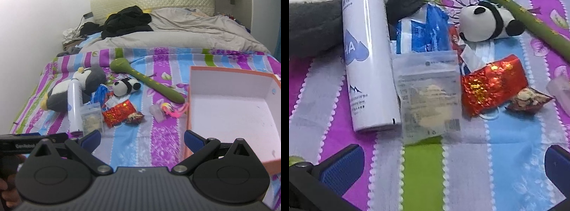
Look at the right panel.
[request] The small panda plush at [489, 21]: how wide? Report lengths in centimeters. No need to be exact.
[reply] 6 centimeters.
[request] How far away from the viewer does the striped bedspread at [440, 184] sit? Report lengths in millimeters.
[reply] 297 millimeters.
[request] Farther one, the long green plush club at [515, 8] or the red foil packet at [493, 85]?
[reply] The long green plush club.
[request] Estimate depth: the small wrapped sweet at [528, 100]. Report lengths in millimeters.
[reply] 365 millimeters.
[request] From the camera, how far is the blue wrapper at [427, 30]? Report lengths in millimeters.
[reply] 379 millimeters.
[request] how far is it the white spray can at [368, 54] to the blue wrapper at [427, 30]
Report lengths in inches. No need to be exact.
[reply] 4 inches.
